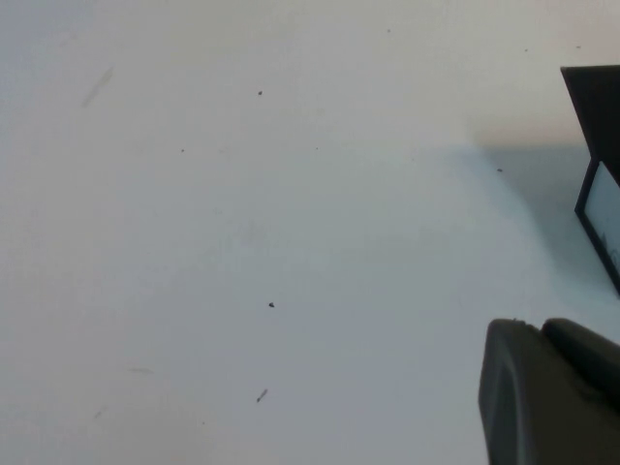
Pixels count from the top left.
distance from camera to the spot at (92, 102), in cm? Roughly 50.0 cm.
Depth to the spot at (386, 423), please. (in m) 0.261 m.
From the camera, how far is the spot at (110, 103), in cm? Somewhere near 49.7 cm.
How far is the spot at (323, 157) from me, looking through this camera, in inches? Maybe 16.2 in.
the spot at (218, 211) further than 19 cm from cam Yes.
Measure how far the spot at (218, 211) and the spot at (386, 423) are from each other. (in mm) Looks like 181 mm.
